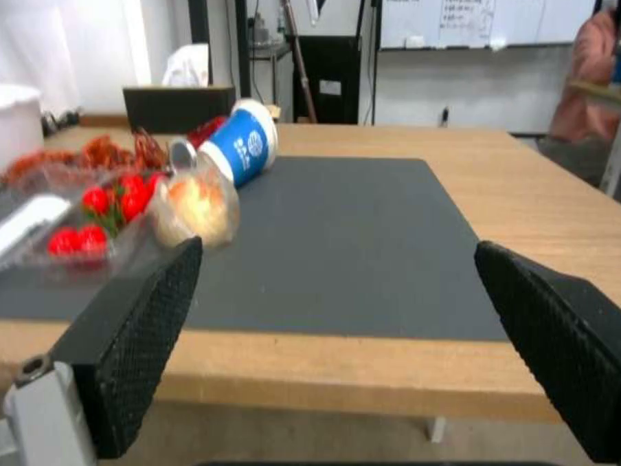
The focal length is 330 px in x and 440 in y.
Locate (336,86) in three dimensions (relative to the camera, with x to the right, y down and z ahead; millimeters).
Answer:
(204, -876, 2674)

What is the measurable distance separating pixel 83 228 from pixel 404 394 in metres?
0.314

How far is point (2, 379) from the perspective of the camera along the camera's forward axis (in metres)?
0.228

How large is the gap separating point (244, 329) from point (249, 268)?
0.231ft

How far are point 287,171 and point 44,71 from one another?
69.7cm

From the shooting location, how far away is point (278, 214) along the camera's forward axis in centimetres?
40.7

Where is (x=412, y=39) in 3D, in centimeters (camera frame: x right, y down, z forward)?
(72.3, -103.0, 236.1)

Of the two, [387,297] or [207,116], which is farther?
[207,116]

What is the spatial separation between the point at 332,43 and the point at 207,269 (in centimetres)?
251.6

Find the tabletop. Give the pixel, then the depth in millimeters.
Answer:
(562, 212), 397 millimeters

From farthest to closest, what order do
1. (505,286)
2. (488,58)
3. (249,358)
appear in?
1. (488,58)
2. (249,358)
3. (505,286)

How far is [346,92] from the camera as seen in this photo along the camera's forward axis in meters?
2.683

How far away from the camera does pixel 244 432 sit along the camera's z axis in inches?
40.86

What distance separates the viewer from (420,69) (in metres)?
2.686

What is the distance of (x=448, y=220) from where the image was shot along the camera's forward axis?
1.273ft

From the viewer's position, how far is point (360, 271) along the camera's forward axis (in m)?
0.309

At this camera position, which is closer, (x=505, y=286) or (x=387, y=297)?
(x=505, y=286)

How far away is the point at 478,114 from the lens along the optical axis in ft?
9.137
